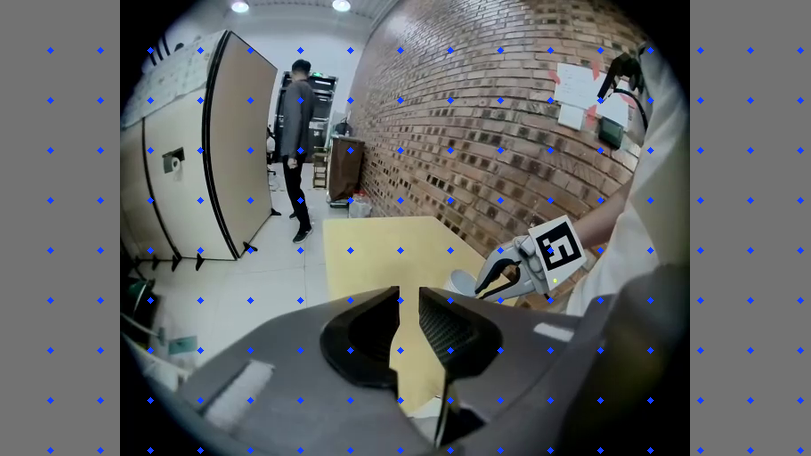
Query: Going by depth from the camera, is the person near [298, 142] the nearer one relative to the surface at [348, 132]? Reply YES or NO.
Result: YES
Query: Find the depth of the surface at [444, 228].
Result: about 72.3 cm
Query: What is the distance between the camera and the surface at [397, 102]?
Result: about 108.7 cm
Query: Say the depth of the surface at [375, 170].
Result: about 155.5 cm
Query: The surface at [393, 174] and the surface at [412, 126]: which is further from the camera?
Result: the surface at [393, 174]
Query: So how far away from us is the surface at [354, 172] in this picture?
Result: about 175.1 cm
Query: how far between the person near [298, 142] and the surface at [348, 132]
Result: about 170.8 cm
